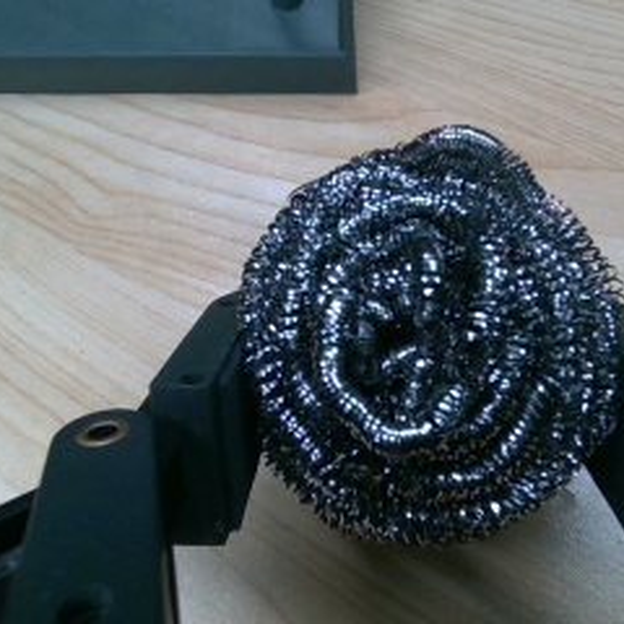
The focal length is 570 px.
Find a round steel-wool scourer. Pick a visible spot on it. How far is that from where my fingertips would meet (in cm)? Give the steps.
Where the fingertips would meet: at (413, 344), depth ≈ 11.2 cm
Round steel-wool scourer: at (427, 310), depth ≈ 7.2 cm
Forward = object depth − fingertip depth = 7.2 − 11.2 = -4.0 cm
Right of the fingertips ≈ -0.1 cm
Down from the fingertips ≈ -0.7 cm
Total distance = √(forward² + right² + down²) = √((-4.0)² + (-0.1)² + (-0.7)²) = 4.1 cm
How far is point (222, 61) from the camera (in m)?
0.159
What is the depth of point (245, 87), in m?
0.165
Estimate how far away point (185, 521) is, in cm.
7.4
